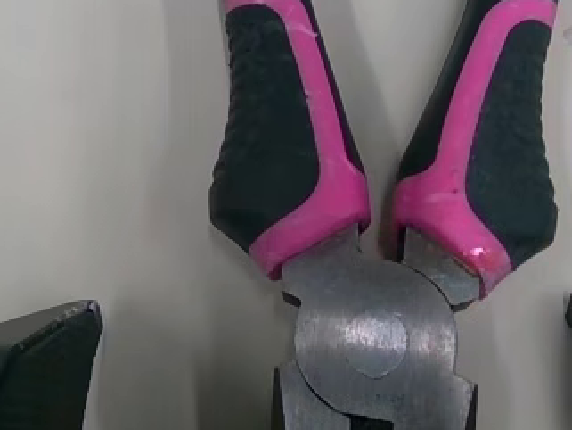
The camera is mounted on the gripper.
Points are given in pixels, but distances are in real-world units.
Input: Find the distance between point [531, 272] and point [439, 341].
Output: About 2.3 centimeters, straight-line.
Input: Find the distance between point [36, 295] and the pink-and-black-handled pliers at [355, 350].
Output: About 5.1 centimeters, straight-line.
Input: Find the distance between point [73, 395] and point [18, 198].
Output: About 4.1 centimeters, straight-line.
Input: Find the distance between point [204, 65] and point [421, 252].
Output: About 5.0 centimeters, straight-line.
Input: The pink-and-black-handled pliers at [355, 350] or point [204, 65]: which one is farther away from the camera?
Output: That would be point [204, 65].
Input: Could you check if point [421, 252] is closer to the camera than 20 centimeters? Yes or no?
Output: Yes
